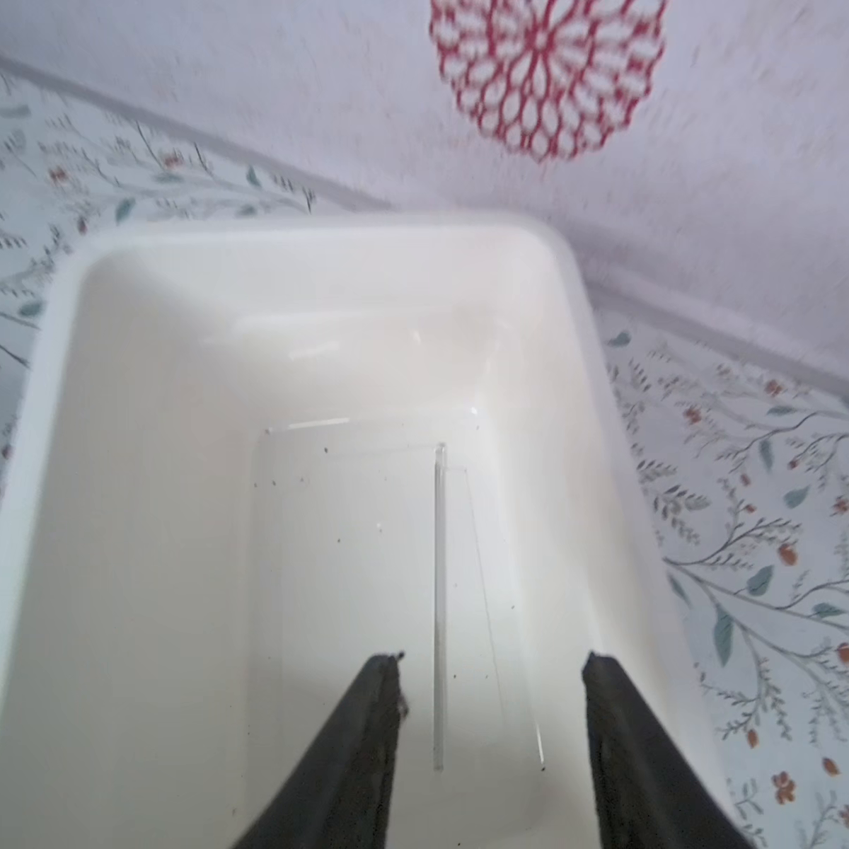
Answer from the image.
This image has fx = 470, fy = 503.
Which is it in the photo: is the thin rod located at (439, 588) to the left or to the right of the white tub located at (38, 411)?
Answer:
Right.
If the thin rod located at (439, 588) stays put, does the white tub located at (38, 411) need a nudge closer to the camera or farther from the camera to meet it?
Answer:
Farther.
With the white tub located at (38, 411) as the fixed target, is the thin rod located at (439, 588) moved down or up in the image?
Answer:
Up.
